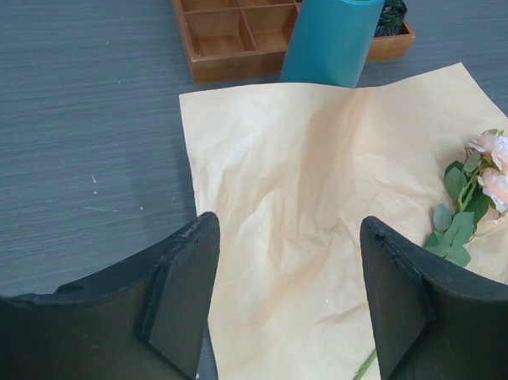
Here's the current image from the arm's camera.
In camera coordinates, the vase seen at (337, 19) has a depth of 329 millimetres.
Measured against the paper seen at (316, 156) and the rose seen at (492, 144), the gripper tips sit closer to the paper.
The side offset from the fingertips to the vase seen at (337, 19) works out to 42 millimetres to the right.
